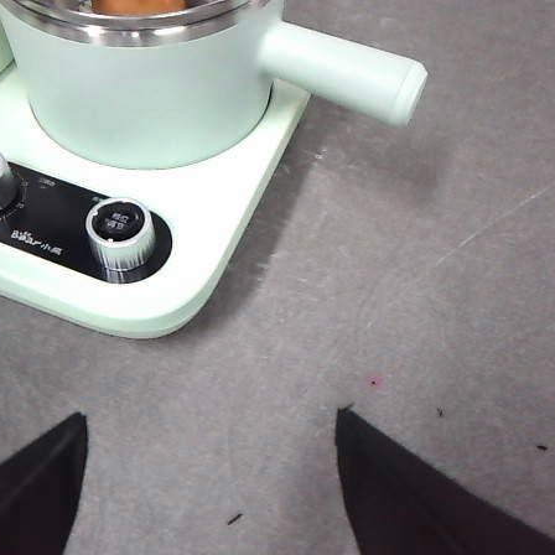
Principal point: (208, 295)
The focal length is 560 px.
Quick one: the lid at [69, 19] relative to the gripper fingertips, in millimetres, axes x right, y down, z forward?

-63, -154, 129

